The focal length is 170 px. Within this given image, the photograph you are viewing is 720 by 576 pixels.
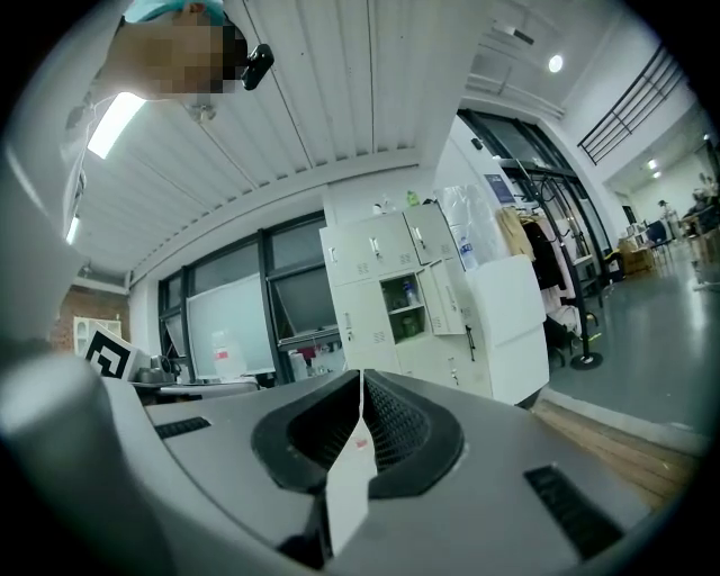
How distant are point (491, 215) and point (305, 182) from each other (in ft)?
6.097

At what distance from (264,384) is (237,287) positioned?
126.4cm

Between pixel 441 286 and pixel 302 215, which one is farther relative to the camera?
pixel 302 215

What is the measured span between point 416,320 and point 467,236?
2.349 ft

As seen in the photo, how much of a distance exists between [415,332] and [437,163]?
1922 mm

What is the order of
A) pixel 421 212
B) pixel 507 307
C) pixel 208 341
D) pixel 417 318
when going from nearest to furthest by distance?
1. pixel 507 307
2. pixel 421 212
3. pixel 417 318
4. pixel 208 341

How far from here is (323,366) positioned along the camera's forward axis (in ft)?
5.926

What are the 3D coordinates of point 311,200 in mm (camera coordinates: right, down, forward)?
(-573, -1010, 1804)

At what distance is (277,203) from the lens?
5.719 ft

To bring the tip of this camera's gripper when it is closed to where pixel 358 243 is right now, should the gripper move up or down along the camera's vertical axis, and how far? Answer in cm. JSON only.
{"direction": "up", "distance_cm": 35.2}

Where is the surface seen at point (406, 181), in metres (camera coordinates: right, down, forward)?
(0.516, -1.184, 1.680)

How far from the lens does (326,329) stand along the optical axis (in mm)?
1798

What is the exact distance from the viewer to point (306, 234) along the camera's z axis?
6.676 ft

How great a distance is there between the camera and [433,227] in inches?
43.04

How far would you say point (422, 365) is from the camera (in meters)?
0.961

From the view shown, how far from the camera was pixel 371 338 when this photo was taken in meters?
1.015

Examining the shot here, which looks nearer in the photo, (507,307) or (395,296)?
(507,307)

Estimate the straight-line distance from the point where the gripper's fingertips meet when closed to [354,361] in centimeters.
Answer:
97.9

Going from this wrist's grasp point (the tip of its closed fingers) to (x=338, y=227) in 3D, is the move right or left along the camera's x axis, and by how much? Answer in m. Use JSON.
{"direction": "left", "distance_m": 0.152}

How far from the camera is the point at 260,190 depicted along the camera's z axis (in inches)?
66.55

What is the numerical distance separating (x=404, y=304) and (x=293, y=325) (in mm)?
1299

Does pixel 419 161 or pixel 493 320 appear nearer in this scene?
pixel 493 320

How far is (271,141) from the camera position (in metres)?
1.203

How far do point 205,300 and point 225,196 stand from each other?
1496 mm

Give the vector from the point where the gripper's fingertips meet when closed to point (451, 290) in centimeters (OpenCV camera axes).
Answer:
(47.9, -3.6, 70.9)

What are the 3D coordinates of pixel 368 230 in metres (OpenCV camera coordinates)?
(0.056, -0.399, 1.139)

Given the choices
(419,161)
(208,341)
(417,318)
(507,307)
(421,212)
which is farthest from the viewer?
(208,341)
